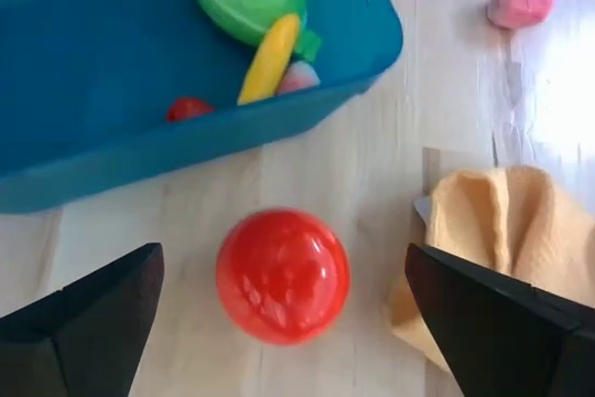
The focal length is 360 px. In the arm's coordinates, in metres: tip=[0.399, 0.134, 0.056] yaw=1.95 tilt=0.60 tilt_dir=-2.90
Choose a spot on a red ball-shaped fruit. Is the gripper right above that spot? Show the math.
Red ball-shaped fruit: at (282, 277)
Going straight down, the gripper lands at: (282, 263)
Offset right in the image ≈ 0.000 m
Offset up in the image ≈ -0.005 m
Image right, in the arm's axes = (cos(yaw), sin(yaw)) = (cos(1.95), sin(1.95)) = (-0.370, 0.929)
Image up, in the arm's axes = (-sin(yaw), cos(yaw)) = (-0.929, -0.370)
Move = offset right · image right + offset up · image up = 0.000 · (-0.370, 0.929) + (-0.005) · (-0.929, -0.370) = (0.005, 0.002) m
New position = tip + move = (0.399, 0.134) + (0.005, 0.002) = (0.404, 0.136) m
Distance to move = √(0.005² + 0.002²) = 0.005 m
Lined up (within 0.02 m)? 0.005 < 0.02, so yes
